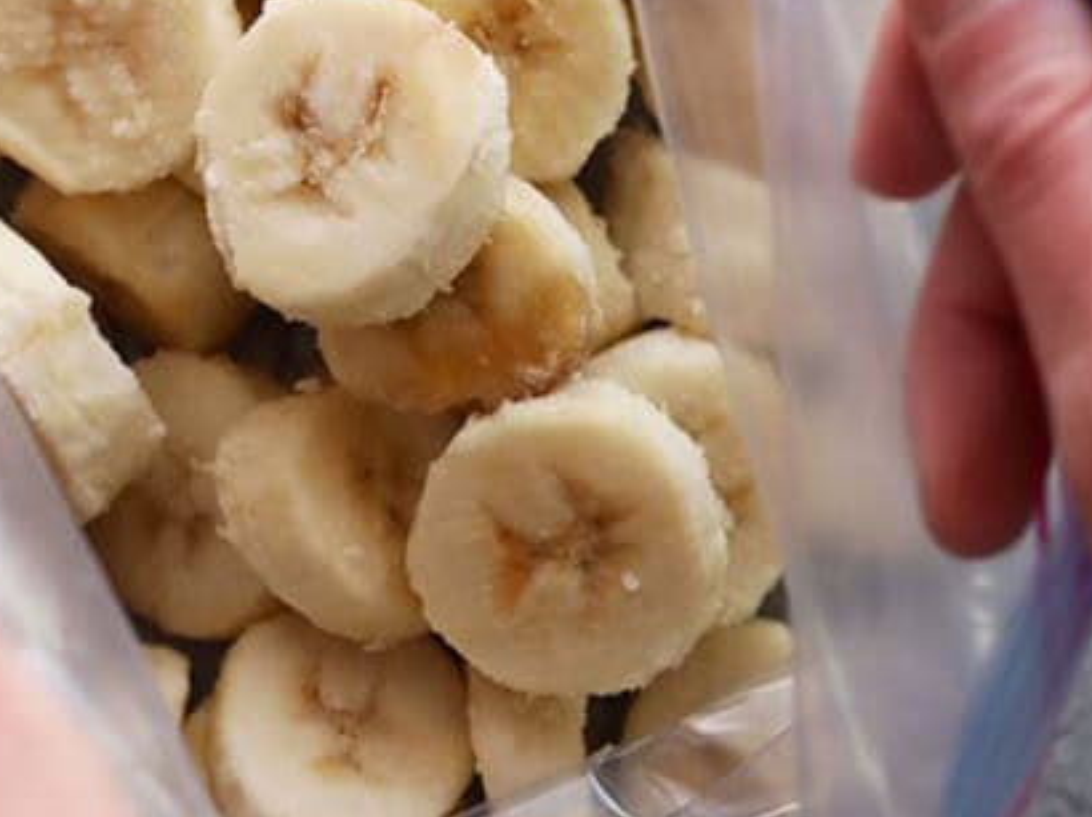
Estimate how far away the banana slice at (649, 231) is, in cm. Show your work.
Edge pixels: (631, 126), (676, 331)
Actual span ≈ 2.3 cm
Span in pixels = sqrt((676 - 631)^2 + (331 - 126)^2) = 210 px
Focal length ≈ 4340 px
Distance = focal length * actual span / span in pixels = 4340 * 2.3 / 210 = 47.5 cm
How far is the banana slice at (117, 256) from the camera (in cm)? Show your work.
Edge pixels: (34, 181), (215, 353)
Actual span ≈ 2.8 cm
Span in pixels = sqrt((215 - 34)^2 + (353 - 181)^2) = 250 px
Distance = focal length * actual span / span in pixels = 4340 * 2.8 / 250 = 48.6 cm
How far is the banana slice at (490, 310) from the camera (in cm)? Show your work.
Edge pixels: (344, 390), (567, 216)
Actual span ≈ 3.0 cm
Span in pixels = sqrt((567 - 344)^2 + (390 - 216)^2) = 283 px
Distance = focal length * actual span / span in pixels = 4340 * 3.0 / 283 = 46.0 cm
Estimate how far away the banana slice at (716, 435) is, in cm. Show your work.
Edge pixels: (618, 343), (763, 609)
Actual span ≈ 3.3 cm
Span in pixels = sqrt((763 - 618)^2 + (609 - 343)^2) = 303 px
Distance = focal length * actual span / span in pixels = 4340 * 3.3 / 303 = 47.3 cm
